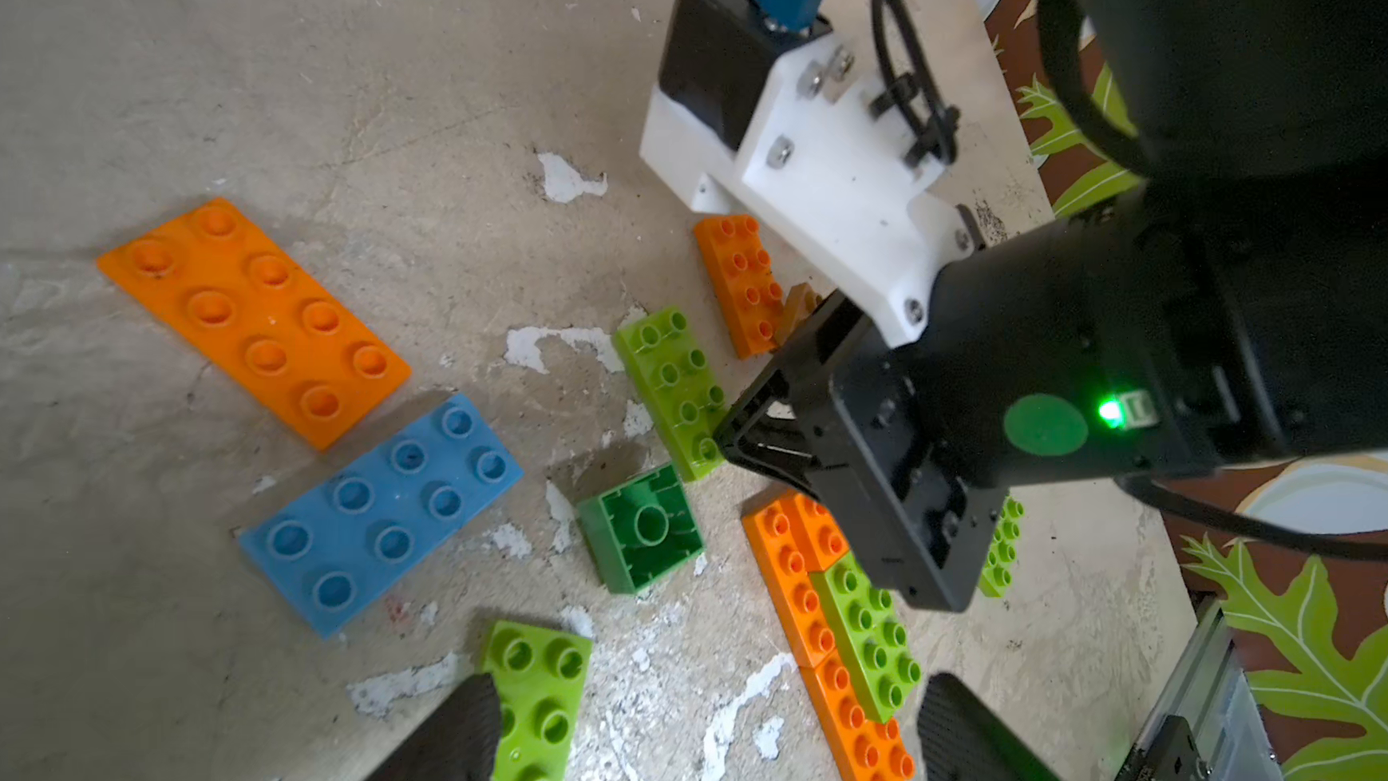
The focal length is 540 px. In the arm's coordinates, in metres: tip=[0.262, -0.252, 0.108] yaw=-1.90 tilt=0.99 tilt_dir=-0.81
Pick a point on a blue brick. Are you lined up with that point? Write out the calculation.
Blue brick: at (385, 512)
Where the gripper would land if it went straight down: (553, 673)
Error right in the picture ≈ -0.052 m
Error up in the picture ≈ 0.040 m
Picture right, in the arm's axes = (cos(yaw), sin(yaw)) = (cos(-1.90), sin(-1.90)) = (-0.323, -0.946)
Picture up, in the arm's axes = (-sin(yaw), cos(yaw)) = (0.946, -0.323)
Move = error right × picture right + error up × picture up = -0.052 × (-0.323, -0.946) + 0.040 × (0.946, -0.323) = (0.055, 0.036) m
Goal = tip + move = (0.262, -0.252) + (0.055, 0.036) = (0.317, -0.216) m
Length of the move = √(0.055² + 0.036²) = 0.066 m
Lined up (within 0.02 m)? 0.066 ≥ 0.02, so no
